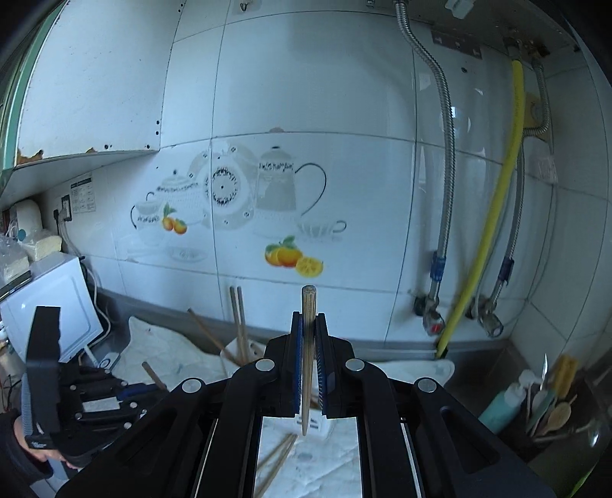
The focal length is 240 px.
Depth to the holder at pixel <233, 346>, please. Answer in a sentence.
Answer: The scene depth at the holder at pixel <233, 346> is 364 millimeters.
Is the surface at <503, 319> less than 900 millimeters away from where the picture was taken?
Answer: yes
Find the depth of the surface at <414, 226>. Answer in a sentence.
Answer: Seen from the camera, the surface at <414, 226> lies at a depth of 339 millimeters.
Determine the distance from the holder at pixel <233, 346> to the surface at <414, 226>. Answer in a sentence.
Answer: The real-world distance between the holder at pixel <233, 346> and the surface at <414, 226> is approximately 352 millimeters.
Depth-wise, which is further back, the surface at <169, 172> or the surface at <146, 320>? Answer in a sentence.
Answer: Between the surface at <169, 172> and the surface at <146, 320>, the one lying at greater depth is the surface at <146, 320>.
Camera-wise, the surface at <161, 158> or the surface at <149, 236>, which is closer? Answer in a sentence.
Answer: In the comparison between the surface at <161, 158> and the surface at <149, 236>, the closer to the camera is the surface at <161, 158>.
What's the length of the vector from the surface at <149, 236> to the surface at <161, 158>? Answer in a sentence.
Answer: Measured in 3D, the distance from the surface at <149, 236> to the surface at <161, 158> is 169 millimeters.
